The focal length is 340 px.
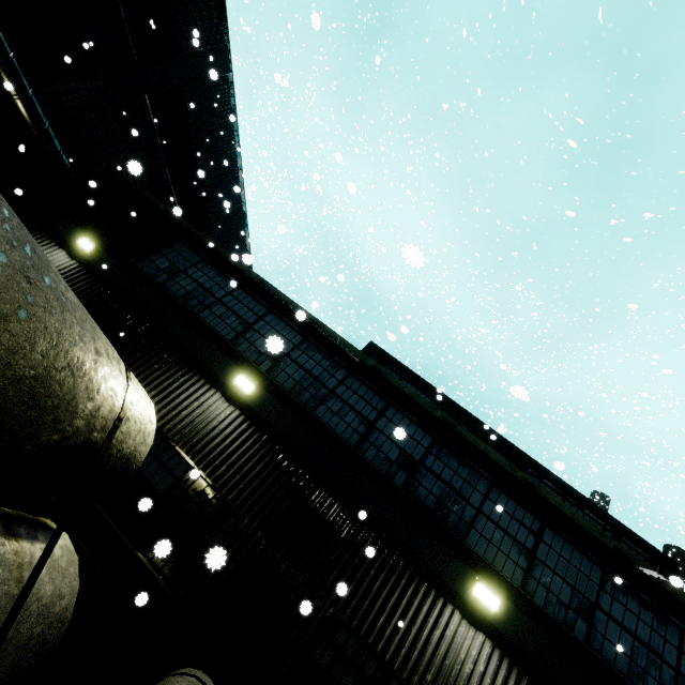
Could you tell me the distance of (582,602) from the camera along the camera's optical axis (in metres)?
6.27

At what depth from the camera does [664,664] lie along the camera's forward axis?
19.4 feet

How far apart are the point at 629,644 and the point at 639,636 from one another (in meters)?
0.27

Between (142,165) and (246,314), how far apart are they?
1083 centimetres

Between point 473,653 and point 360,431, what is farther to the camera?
point 360,431

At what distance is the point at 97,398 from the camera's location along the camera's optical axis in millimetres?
3621

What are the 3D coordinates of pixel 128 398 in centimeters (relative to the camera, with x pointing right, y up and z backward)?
(-265, -70, -425)

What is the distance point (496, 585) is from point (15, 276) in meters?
7.83

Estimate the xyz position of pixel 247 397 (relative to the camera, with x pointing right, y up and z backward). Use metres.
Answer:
(-2.05, -1.20, -7.43)

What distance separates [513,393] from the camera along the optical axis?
11.2 feet

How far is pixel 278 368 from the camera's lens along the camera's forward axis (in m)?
8.09

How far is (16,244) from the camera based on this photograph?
251 centimetres

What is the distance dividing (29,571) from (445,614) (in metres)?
5.85

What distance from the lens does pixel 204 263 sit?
380 inches

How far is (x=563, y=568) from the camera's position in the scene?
654cm

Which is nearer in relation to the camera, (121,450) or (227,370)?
(121,450)

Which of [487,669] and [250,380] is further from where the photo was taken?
[250,380]

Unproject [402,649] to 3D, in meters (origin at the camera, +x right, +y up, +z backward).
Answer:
(0.96, -4.86, -5.43)

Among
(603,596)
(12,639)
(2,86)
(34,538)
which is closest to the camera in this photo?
(12,639)

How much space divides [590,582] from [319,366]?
681 centimetres

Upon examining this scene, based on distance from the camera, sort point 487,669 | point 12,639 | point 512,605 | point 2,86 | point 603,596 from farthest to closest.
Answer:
point 2,86 → point 603,596 → point 512,605 → point 487,669 → point 12,639

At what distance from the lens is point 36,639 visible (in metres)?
3.39

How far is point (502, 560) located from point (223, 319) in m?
7.96
